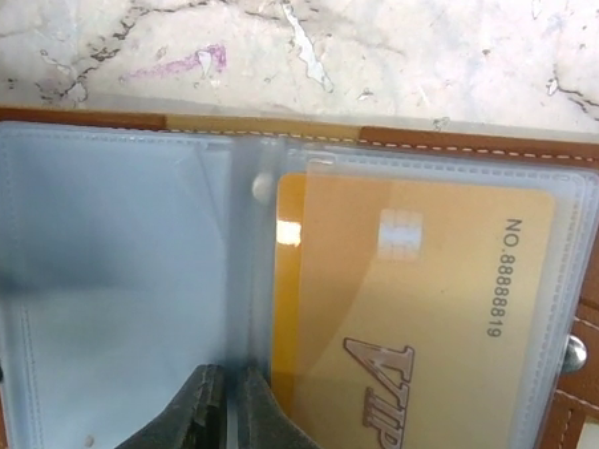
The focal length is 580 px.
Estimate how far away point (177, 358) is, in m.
0.147
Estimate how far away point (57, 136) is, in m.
0.128
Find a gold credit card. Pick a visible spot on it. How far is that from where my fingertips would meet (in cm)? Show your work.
Where the fingertips would meet: at (231, 379), depth ≈ 14.9 cm
Gold credit card: at (411, 257), depth ≈ 12.0 cm
Ahead = object depth - fingertip depth = 12.0 - 14.9 = -2.9 cm
Right of the fingertips ≈ 3.8 cm
Down from the fingertips ≈ -2.9 cm
Total distance = sqrt(ahead^2 + right^2 + down^2) = sqrt((-2.9)^2 + 3.8^2 + (-2.9)^2) = 5.6 cm
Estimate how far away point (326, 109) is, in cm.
12.6
